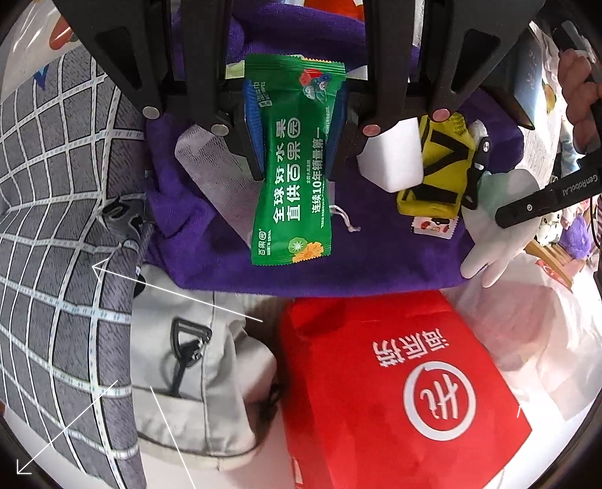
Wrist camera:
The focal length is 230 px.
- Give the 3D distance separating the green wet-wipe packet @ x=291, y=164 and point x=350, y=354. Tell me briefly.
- About 15.8 cm.
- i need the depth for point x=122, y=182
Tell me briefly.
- Its depth is about 11.3 cm.
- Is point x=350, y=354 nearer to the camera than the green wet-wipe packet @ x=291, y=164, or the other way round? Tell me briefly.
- It's the green wet-wipe packet @ x=291, y=164.
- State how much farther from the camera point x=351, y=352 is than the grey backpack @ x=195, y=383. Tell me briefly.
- Around 3.8 cm deeper.
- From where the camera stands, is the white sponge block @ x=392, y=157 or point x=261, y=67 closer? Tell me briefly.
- Point x=261, y=67 is in front.
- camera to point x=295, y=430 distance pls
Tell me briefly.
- It's roughly 15.3 cm from the lens.
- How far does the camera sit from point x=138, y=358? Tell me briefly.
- It's roughly 12.1 cm from the lens.
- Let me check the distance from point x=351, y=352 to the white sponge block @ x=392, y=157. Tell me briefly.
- About 15.6 cm.
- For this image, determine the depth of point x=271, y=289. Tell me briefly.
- Estimated at 18.8 cm.
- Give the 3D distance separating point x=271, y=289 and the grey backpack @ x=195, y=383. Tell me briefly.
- Roughly 10.2 cm in a straight line.
